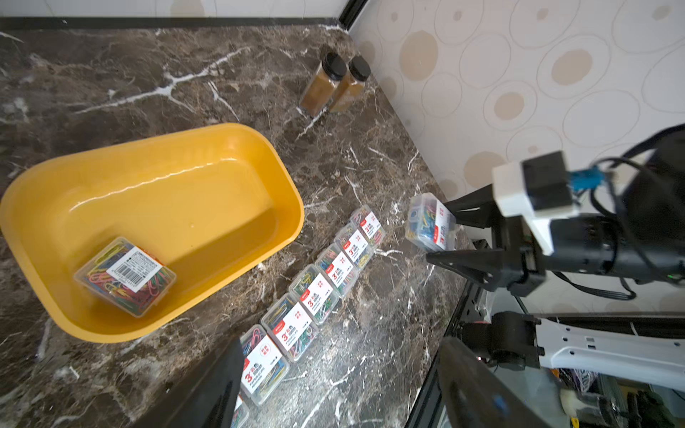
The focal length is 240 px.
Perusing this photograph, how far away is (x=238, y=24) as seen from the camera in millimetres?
450

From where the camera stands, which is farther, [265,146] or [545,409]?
[545,409]

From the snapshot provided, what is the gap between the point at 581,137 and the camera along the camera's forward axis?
0.51m

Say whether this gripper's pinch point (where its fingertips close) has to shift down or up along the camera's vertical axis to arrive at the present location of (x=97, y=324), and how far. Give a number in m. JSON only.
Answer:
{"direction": "down", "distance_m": 0.042}

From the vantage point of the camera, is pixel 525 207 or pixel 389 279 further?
pixel 389 279

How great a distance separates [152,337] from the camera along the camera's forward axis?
25.6cm

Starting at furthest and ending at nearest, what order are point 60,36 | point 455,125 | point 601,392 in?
point 601,392, point 455,125, point 60,36

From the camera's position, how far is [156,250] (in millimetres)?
276

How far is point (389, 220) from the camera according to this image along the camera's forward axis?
1.706 ft

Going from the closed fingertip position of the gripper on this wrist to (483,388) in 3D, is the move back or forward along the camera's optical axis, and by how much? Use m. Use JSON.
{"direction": "back", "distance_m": 0.027}

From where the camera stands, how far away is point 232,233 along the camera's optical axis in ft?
1.07

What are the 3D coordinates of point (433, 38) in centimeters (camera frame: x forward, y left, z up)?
(58.8, -23.2, 40.4)

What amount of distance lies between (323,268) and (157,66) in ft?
1.19

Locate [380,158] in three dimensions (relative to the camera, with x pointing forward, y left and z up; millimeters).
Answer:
(565, -98, 123)

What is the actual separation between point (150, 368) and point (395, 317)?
365 mm

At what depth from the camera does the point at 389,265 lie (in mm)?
482

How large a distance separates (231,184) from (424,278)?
42.7 cm

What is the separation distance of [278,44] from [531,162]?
0.50 meters

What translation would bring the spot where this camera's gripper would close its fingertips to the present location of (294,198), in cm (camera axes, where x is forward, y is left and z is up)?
(23.8, 6.2, 7.0)

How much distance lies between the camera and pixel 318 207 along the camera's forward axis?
425 mm

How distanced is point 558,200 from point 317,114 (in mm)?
404

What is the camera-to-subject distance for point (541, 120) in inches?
21.02

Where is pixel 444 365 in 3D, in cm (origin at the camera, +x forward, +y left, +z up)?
(9.1, -4.0, -5.4)

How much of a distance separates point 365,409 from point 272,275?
0.786ft

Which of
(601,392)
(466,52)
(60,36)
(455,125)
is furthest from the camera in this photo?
(601,392)

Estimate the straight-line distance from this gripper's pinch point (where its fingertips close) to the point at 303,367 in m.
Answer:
0.28

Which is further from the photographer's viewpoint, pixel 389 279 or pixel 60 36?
pixel 389 279
